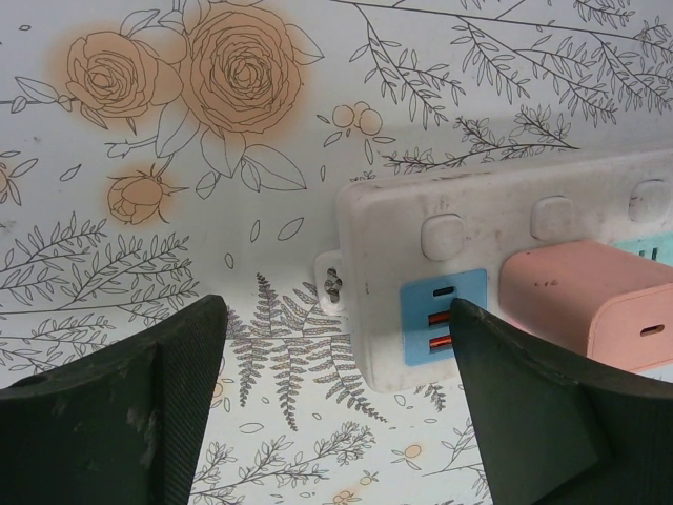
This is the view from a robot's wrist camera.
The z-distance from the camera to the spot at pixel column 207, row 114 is 14.2 cm.
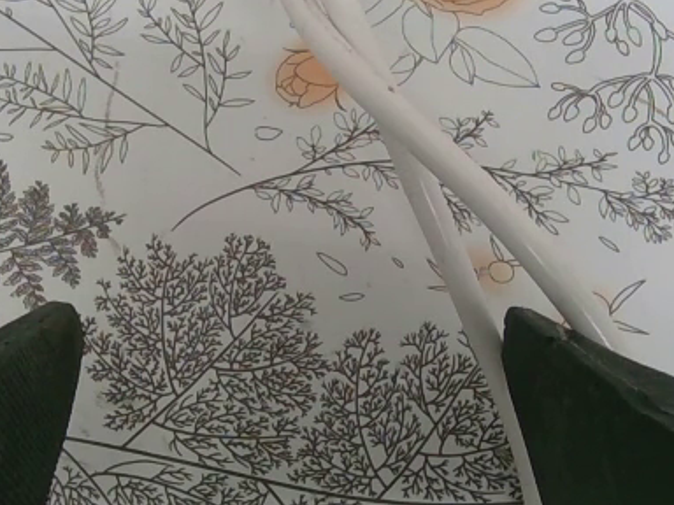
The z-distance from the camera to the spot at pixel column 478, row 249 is 17.7 cm.
